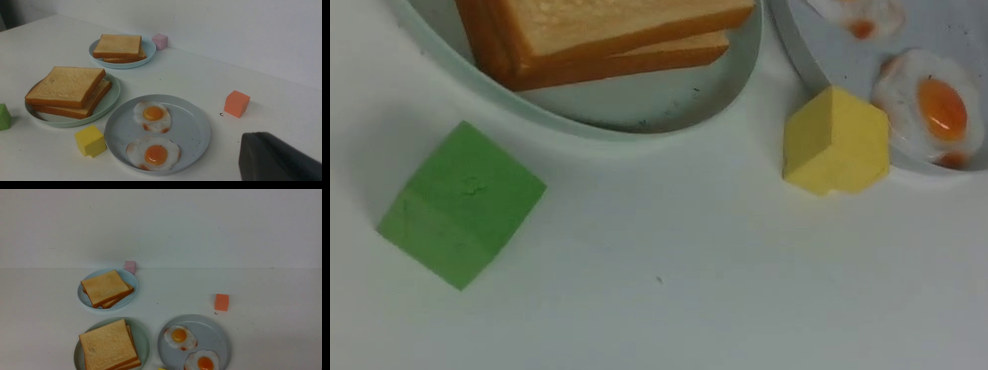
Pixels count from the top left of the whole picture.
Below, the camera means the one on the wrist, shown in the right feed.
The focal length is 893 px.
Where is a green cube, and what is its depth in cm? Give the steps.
Location: (462, 203)
Opposite edges: (420, 262), (503, 150)
Apparent span = √((503 − 420)² + (262 − 150)²) = 139 px
True span ≈ 4.7 cm
Depth = focal length × true span / apparent span = 893 × 4.7 / 139 = 30.2 cm
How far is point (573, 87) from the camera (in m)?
0.366
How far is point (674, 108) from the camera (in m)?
0.393
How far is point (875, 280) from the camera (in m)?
0.435
